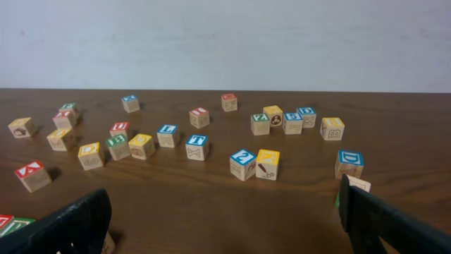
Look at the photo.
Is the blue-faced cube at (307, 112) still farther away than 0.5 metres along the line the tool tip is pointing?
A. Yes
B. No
B. No
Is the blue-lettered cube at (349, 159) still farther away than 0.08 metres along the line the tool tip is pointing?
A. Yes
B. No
A. Yes
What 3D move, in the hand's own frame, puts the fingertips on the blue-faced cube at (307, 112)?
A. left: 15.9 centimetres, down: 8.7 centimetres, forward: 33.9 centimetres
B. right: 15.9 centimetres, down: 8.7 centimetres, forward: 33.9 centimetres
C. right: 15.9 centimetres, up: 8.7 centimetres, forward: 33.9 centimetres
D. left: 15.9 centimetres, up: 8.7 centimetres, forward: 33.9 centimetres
B. right: 15.9 centimetres, down: 8.7 centimetres, forward: 33.9 centimetres
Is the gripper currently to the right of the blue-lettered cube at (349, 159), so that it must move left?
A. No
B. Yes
A. No
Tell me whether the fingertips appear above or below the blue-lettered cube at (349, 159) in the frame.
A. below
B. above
A. below
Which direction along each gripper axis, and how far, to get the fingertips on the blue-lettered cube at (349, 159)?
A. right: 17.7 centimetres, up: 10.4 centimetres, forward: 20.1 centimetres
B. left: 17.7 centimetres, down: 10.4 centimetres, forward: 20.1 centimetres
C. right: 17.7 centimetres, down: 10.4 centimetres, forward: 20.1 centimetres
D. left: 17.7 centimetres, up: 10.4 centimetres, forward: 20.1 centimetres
C. right: 17.7 centimetres, down: 10.4 centimetres, forward: 20.1 centimetres
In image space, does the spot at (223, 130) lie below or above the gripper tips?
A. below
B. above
B. above
